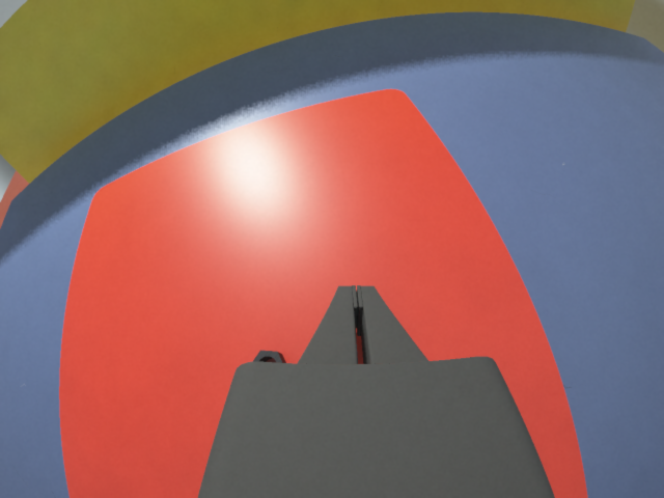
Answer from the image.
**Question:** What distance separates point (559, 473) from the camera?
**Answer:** I'd say 0.089m.

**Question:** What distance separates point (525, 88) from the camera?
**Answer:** I'd say 0.237m.

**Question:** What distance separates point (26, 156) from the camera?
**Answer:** I'd say 0.361m.

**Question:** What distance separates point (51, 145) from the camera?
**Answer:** I'd say 0.383m.

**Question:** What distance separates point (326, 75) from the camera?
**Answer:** I'd say 0.282m.

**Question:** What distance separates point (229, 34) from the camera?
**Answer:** I'd say 0.388m.

